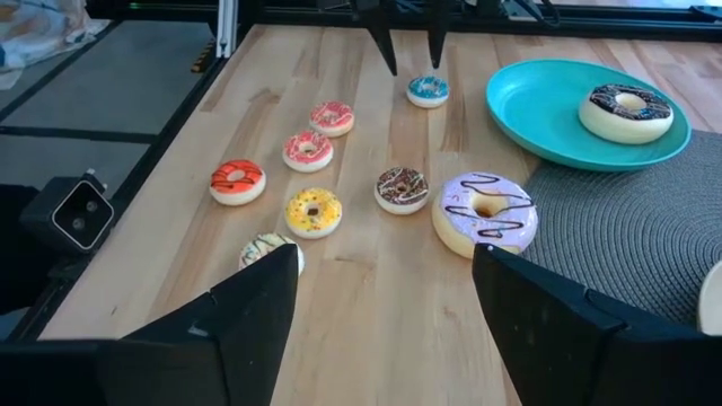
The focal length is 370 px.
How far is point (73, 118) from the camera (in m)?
1.83
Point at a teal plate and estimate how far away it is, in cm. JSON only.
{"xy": [537, 89], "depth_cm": 44.8}
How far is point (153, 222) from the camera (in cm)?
32.1
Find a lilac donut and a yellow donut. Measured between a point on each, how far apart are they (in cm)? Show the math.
Lilac donut: pixel (485, 210), depth ≈ 30.6 cm
Yellow donut: pixel (314, 204), depth ≈ 31.4 cm
Offset in the image plane ≈ 14.3 cm
Depth offset = 31.4 - 30.6 = 0.8 cm
Straight-line distance = sqrt(offset in the image plane^2 + depth offset^2) = sqrt(14.3^2 + 0.8^2) = 14.3 cm
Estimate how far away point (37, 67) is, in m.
2.18
